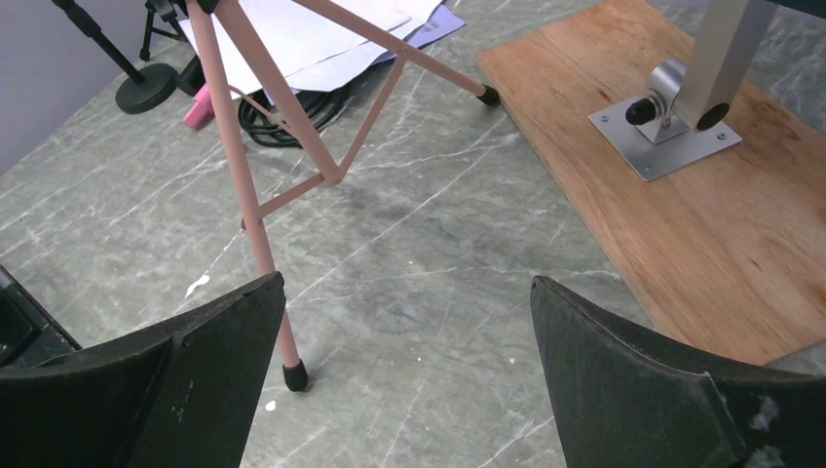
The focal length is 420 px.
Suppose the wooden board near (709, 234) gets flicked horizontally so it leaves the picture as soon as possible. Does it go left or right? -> right
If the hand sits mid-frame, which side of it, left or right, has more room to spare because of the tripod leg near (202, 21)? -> right
